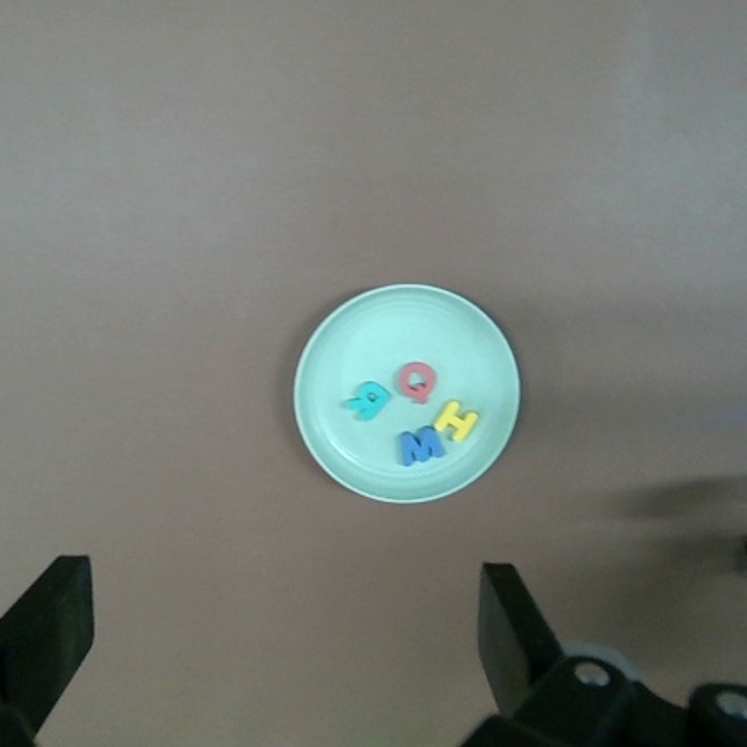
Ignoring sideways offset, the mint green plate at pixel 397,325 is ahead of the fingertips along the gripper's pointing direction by 17 inches.
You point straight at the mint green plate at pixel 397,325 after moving 3 inches right and 2 inches up.
